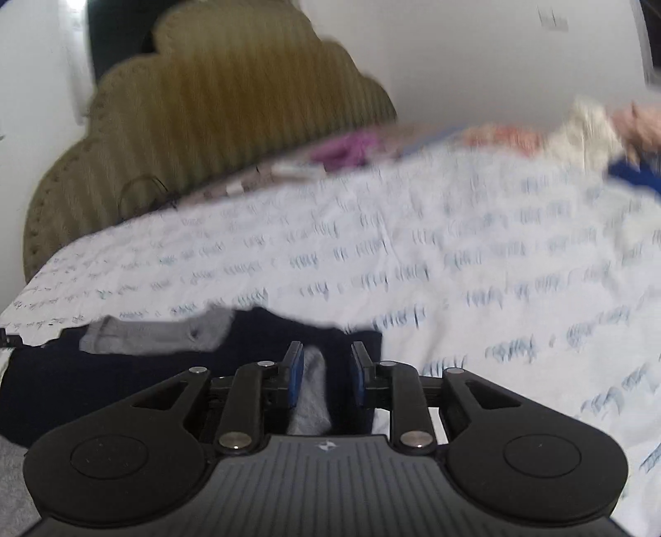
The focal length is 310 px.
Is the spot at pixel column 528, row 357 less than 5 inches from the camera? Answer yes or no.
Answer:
No
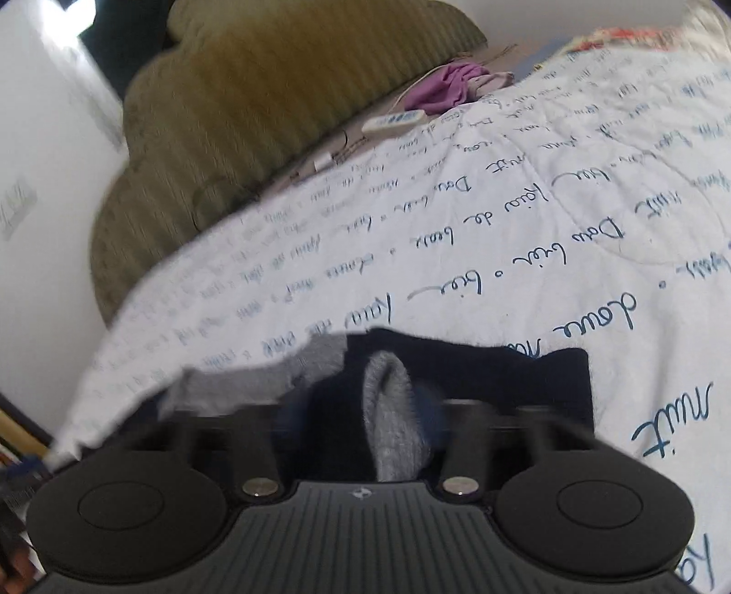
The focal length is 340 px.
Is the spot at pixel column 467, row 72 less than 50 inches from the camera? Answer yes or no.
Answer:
Yes
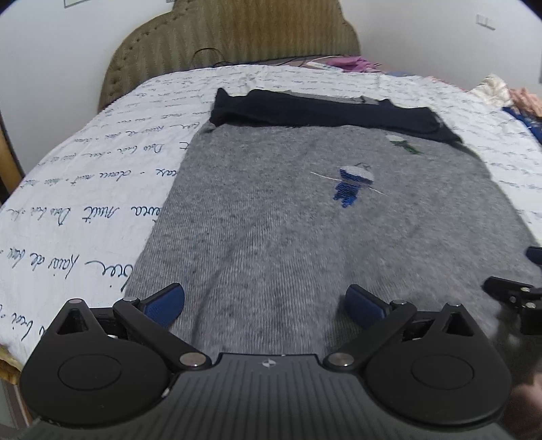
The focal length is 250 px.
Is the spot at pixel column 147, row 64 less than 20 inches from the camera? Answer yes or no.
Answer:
No
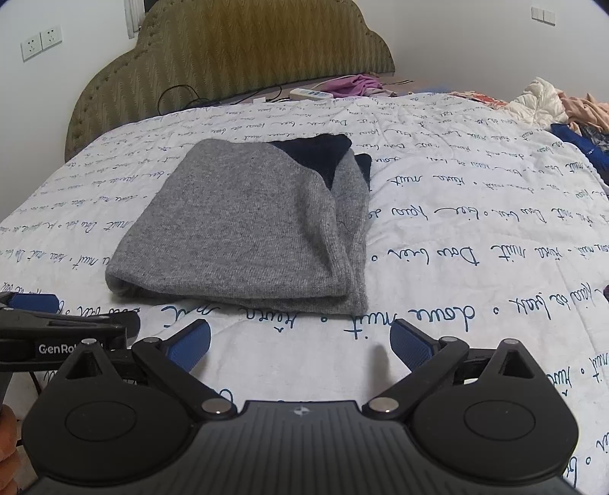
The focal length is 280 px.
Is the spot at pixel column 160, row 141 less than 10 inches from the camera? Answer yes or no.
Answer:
No
